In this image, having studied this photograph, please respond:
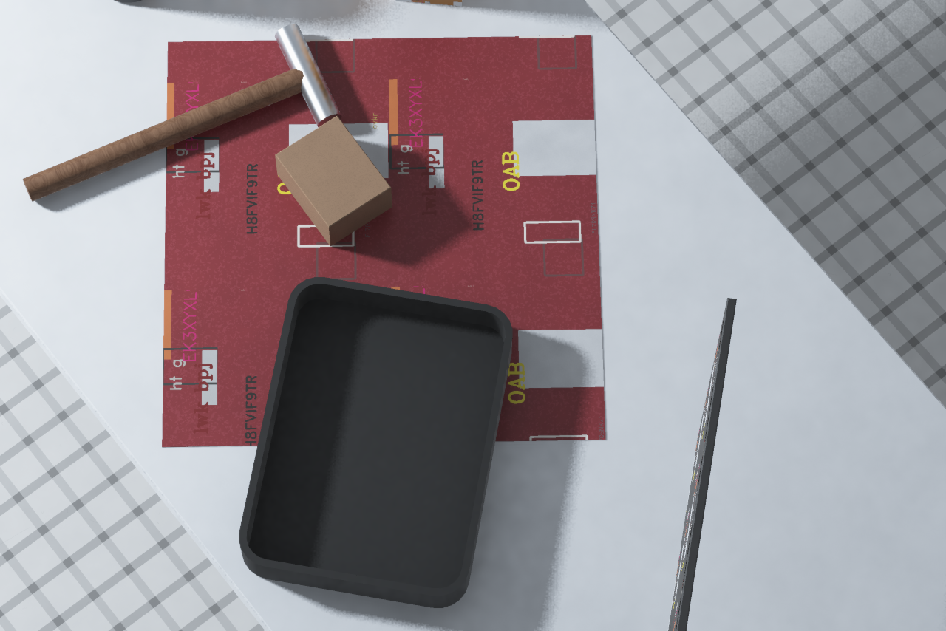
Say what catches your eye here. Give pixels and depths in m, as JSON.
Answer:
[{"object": "hammer", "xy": [201, 119], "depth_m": 3.356}]

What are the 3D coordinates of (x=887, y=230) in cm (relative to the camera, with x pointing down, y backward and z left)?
(-10.2, -403.1, -50.3)

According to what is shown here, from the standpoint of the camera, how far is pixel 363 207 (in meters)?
3.302

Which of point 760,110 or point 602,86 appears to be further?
point 760,110

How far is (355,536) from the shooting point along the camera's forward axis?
3224 mm

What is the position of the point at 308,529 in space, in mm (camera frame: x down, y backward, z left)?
(207, -3226, 159)

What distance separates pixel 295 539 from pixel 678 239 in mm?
493

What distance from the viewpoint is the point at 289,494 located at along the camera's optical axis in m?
3.238

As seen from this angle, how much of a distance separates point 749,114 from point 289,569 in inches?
45.56

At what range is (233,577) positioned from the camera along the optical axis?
3.212 meters

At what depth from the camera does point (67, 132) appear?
3378 mm

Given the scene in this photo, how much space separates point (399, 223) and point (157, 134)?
0.260 meters

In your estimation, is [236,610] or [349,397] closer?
[349,397]

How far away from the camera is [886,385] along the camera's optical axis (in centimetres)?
328.6

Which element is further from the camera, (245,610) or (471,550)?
(245,610)

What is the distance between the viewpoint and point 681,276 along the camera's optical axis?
332.5 cm

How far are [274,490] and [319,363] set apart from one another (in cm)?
13.9

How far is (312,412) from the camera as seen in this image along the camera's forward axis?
10.723 ft
